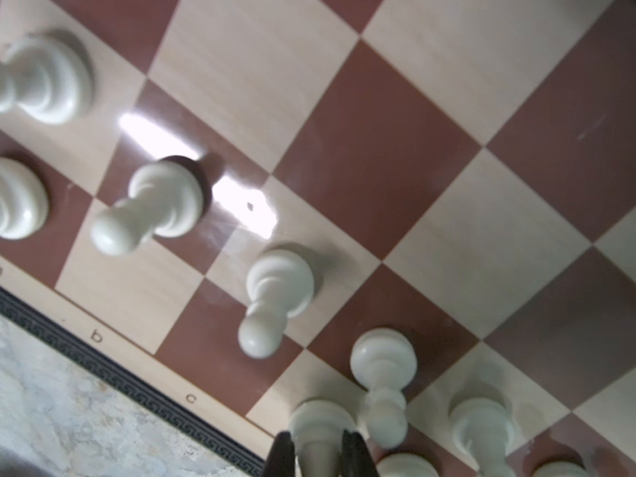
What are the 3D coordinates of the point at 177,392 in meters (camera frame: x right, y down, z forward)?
(-0.041, 0.042, 0.109)

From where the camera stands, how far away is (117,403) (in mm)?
134

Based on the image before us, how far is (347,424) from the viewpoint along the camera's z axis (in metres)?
0.099

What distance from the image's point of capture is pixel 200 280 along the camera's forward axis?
0.305 ft

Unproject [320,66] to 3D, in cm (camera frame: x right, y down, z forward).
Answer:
(0.1, -3.1, 7.2)

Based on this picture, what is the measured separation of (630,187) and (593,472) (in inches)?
2.96

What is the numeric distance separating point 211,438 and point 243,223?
68 mm

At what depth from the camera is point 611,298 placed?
8.2cm

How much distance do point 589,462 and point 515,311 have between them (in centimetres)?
5.0

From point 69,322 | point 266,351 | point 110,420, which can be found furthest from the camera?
point 110,420

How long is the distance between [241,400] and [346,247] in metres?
0.055

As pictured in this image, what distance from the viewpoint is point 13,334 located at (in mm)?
127

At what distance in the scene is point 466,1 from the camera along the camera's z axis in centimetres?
6.5

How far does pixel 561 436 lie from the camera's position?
0.097 meters

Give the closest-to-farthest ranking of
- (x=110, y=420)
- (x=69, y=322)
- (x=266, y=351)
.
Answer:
(x=266, y=351), (x=69, y=322), (x=110, y=420)

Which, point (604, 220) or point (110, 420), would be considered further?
point (110, 420)

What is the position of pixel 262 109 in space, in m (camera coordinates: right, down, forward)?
(-0.011, -0.025, 0.076)

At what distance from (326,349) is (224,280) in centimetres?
3.1

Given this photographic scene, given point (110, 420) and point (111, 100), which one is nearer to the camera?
point (111, 100)

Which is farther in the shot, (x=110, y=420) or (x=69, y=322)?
(x=110, y=420)

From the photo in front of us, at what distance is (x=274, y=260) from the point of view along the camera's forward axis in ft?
0.272

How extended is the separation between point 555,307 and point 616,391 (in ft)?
0.093

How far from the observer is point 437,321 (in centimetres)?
8.9
